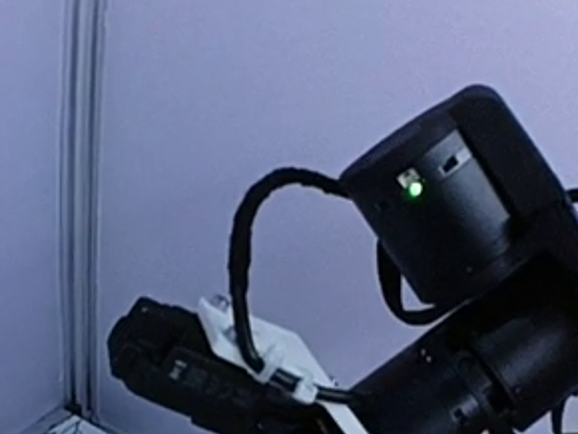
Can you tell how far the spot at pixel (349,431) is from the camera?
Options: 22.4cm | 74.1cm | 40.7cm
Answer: 22.4cm
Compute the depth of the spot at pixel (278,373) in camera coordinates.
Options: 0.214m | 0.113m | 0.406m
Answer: 0.214m
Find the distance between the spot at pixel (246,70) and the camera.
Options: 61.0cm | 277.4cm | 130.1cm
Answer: 61.0cm
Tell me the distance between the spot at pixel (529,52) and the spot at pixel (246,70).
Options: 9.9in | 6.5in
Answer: 9.9in
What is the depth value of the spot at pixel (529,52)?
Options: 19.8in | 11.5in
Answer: 19.8in
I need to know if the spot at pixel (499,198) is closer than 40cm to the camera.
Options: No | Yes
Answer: Yes
